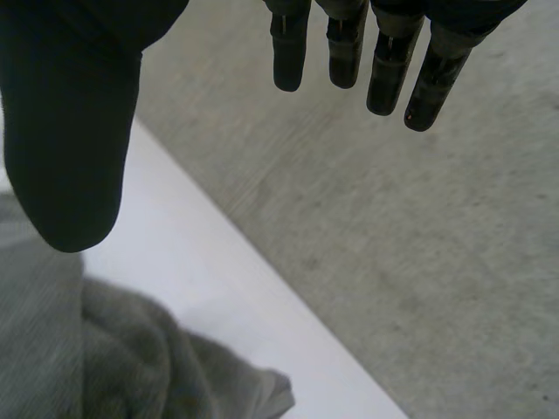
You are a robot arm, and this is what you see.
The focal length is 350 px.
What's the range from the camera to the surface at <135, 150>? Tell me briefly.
The camera is 72.1 centimetres from the surface at <135, 150>.

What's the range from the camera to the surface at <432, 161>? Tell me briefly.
The camera is 62.4 centimetres from the surface at <432, 161>.

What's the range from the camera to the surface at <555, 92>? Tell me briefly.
The camera is 55.2 centimetres from the surface at <555, 92>.

